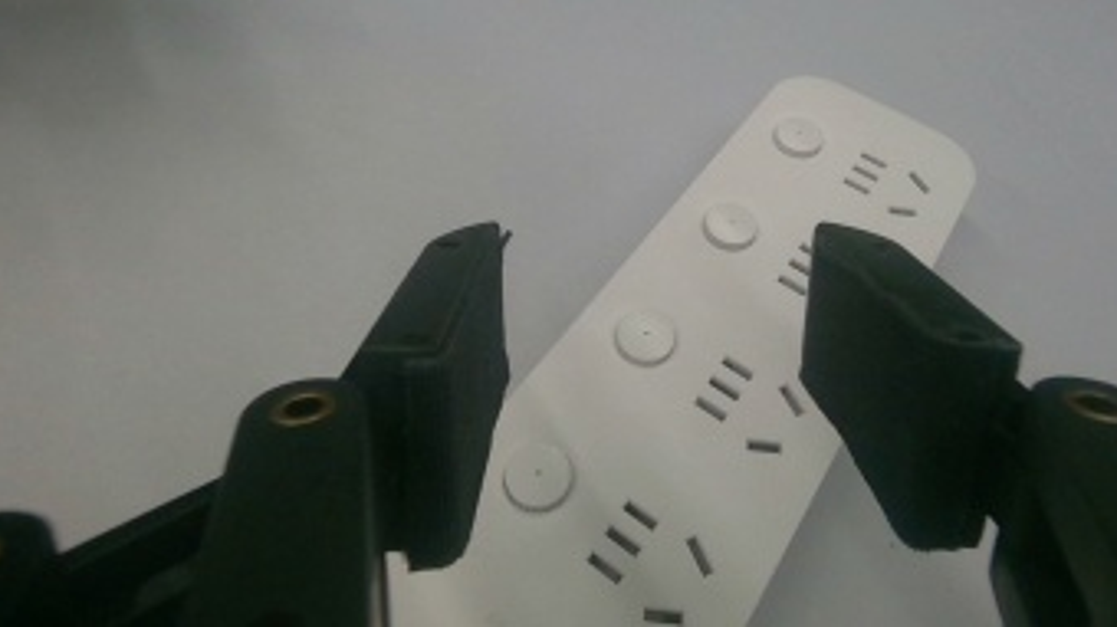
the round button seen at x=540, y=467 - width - 1.5 centimeters
